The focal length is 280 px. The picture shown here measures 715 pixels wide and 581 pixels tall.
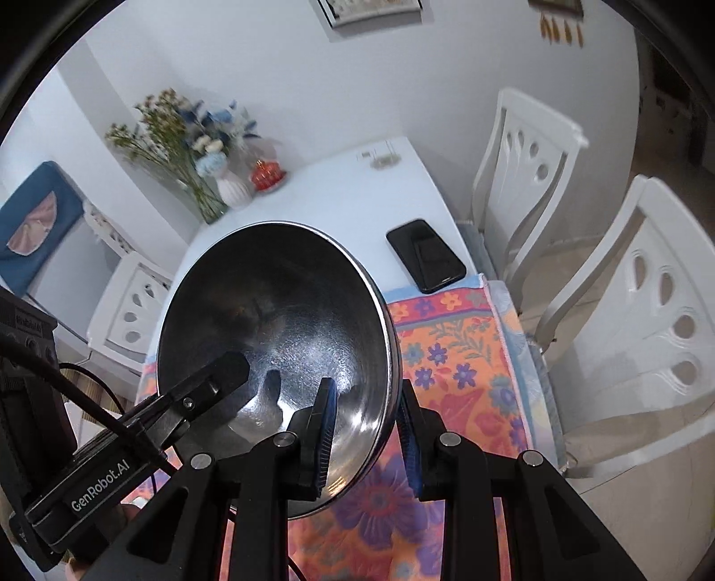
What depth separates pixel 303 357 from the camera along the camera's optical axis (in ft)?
0.483

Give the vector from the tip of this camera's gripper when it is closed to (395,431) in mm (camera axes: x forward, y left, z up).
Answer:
(166, -40, -93)

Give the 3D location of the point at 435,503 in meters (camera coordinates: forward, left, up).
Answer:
(0.235, -0.080, -0.196)

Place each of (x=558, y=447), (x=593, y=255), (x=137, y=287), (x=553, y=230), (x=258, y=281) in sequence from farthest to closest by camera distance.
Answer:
(x=137, y=287) > (x=553, y=230) > (x=593, y=255) > (x=558, y=447) > (x=258, y=281)

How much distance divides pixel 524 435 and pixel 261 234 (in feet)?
0.999

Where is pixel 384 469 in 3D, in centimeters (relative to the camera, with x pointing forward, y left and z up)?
(27.5, -2.8, -16.9)

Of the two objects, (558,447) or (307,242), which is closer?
(307,242)

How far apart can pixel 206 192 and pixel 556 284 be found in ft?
4.910

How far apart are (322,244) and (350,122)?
808 millimetres

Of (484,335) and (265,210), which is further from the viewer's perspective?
(265,210)

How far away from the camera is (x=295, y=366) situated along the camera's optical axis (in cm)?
14.9

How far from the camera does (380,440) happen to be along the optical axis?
8.5 centimetres

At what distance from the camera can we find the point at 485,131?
0.687 m

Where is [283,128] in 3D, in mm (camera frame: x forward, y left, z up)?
(679, 236, 582)

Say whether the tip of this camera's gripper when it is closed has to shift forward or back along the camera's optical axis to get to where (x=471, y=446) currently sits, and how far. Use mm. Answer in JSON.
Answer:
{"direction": "back", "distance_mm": 57}

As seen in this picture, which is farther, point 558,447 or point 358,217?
point 358,217

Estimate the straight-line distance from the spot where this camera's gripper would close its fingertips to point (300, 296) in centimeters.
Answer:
5.8

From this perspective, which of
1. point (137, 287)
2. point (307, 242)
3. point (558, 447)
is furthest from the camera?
point (137, 287)

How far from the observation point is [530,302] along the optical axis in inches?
42.17

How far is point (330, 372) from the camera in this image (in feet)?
0.462

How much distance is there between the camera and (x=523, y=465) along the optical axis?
0.060 meters

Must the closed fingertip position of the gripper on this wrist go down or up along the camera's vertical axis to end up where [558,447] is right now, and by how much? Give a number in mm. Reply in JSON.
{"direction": "down", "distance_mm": 128}

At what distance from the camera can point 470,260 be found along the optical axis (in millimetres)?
395

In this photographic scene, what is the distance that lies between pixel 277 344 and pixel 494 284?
32.6cm

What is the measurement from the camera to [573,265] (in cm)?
106.9

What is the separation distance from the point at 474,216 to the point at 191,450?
3.050 feet

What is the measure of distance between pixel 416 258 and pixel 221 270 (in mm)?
340
